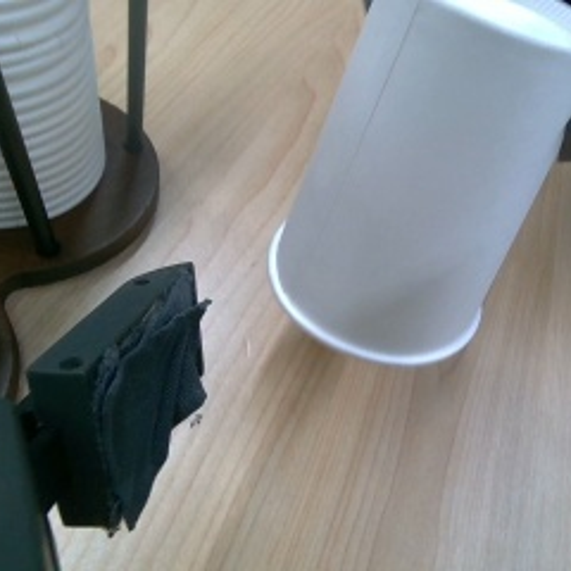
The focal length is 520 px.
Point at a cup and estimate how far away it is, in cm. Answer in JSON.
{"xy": [472, 72], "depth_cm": 11.7}
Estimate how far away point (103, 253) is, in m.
0.200
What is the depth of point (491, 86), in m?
0.118
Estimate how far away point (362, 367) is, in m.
0.214
